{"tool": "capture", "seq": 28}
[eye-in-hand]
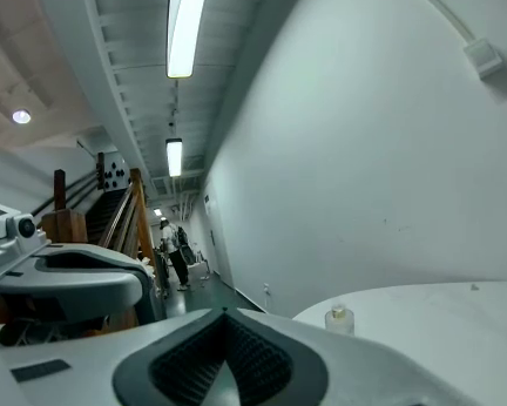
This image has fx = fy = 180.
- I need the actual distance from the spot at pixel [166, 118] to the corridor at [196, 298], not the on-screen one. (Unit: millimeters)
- Straight line: 3081 mm.
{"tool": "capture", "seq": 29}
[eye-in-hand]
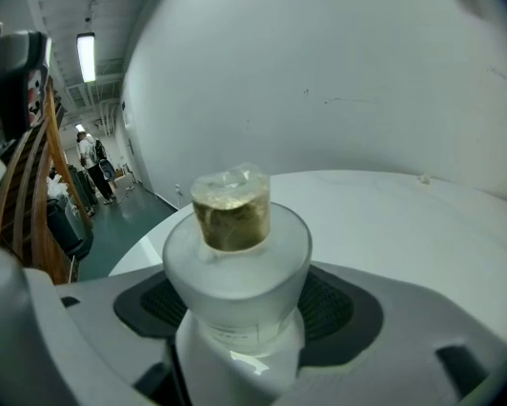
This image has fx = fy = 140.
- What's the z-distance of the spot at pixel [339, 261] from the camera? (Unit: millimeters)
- 145 mm.
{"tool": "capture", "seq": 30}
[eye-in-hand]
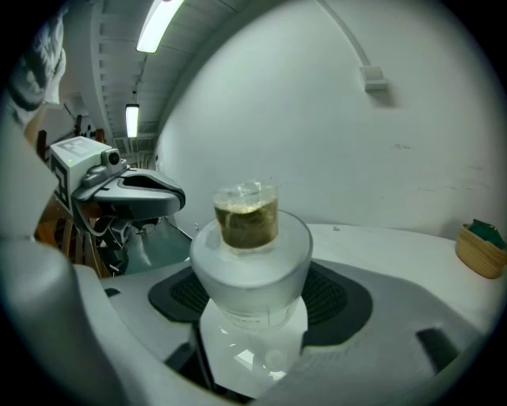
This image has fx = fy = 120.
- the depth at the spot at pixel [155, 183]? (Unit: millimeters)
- Maybe 128 mm.
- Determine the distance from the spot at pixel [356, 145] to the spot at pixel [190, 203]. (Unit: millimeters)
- The distance is about 1757 mm.
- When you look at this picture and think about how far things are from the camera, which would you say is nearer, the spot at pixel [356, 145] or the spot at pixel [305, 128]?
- The spot at pixel [356, 145] is in front.
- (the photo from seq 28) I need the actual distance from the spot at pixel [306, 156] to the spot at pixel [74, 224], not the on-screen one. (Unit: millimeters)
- It's about 1243 mm.
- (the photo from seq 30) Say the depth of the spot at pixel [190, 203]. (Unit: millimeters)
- 1538 mm or so.
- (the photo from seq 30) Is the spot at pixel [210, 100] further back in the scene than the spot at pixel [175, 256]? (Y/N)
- N
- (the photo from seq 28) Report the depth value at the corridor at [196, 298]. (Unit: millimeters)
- Roughly 2924 mm from the viewpoint.
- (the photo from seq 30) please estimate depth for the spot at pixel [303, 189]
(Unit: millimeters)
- It's 540 mm away.
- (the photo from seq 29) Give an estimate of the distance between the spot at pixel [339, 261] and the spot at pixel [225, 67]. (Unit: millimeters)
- Approximately 751 mm.
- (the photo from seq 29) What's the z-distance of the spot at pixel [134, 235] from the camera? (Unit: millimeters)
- It's about 1449 mm away.
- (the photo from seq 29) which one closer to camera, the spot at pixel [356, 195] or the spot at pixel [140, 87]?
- Going with the spot at pixel [356, 195].
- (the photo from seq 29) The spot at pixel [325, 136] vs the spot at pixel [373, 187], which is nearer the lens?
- Should be the spot at pixel [373, 187].
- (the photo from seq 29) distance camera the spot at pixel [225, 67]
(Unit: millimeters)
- 464 mm.
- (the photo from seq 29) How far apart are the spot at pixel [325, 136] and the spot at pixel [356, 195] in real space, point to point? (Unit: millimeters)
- It comes to 244 mm.
